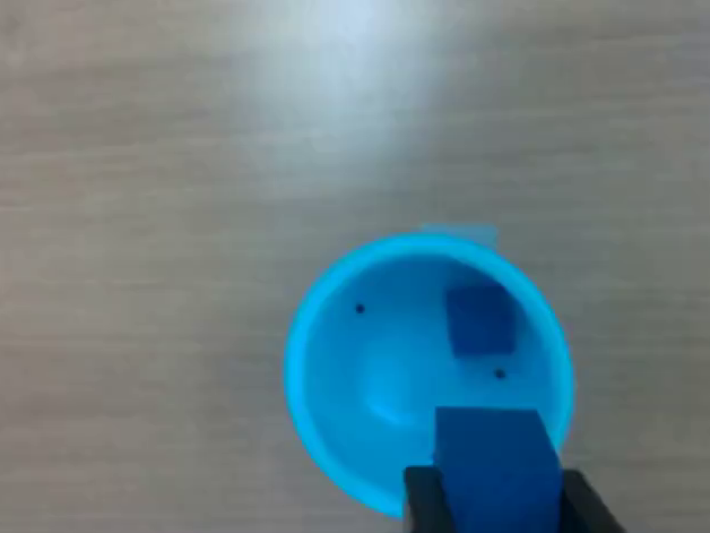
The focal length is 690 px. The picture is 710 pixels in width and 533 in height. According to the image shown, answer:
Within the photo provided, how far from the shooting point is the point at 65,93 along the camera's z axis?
0.325m

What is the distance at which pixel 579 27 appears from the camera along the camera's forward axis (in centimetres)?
29.1

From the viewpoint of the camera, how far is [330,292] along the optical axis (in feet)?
0.795

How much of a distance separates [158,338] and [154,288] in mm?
25

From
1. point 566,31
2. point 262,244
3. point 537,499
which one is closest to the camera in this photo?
point 537,499

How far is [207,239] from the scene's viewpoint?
1.059 feet

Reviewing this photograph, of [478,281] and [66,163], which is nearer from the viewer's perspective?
[478,281]

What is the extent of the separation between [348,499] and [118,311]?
5.56 inches

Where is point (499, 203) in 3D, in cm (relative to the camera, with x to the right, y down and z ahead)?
(6.3, -2.8, 30.3)

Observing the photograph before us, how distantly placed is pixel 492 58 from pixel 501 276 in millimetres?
113

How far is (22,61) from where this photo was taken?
0.327 m

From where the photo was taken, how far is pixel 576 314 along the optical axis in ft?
0.994

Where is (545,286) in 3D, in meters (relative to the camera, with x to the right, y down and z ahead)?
(0.084, 0.009, 0.304)

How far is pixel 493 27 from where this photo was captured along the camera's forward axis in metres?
0.296

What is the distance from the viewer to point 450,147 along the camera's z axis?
0.304 metres

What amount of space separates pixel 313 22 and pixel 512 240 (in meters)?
0.130

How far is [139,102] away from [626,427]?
263 millimetres

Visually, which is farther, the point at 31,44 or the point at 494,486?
the point at 31,44

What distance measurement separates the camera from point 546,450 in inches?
5.75

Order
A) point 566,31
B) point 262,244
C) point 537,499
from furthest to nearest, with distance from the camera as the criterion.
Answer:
1. point 262,244
2. point 566,31
3. point 537,499

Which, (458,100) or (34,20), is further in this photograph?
(34,20)

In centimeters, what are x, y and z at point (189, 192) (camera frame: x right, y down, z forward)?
(-7.7, -3.4, 32.2)

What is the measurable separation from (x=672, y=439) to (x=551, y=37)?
0.590 ft
